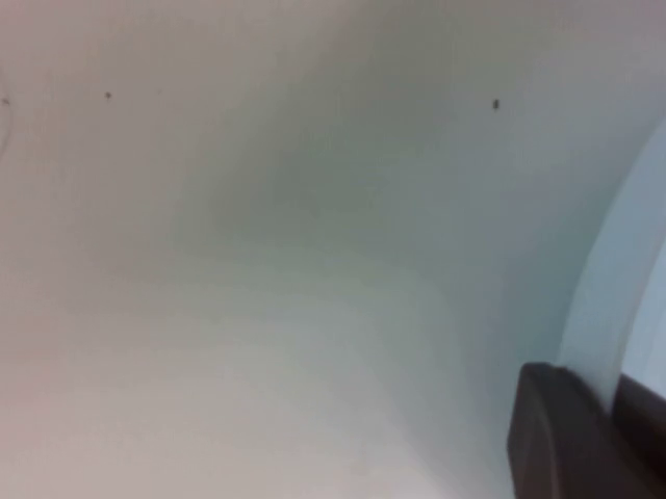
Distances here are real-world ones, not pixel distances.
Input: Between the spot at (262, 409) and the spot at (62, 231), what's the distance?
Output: Close to 6.3 cm.
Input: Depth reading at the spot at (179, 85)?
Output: Roughly 14.6 cm.
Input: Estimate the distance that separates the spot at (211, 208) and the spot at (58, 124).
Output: Best guess: 3.9 cm.
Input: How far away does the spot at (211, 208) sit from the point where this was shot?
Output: Its depth is about 14.9 cm.
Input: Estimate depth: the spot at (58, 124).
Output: 14.5 cm or so.
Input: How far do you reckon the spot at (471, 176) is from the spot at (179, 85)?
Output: Roughly 7.4 cm in a straight line.
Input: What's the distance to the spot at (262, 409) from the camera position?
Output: The spot at (262, 409) sits about 15.4 cm away.
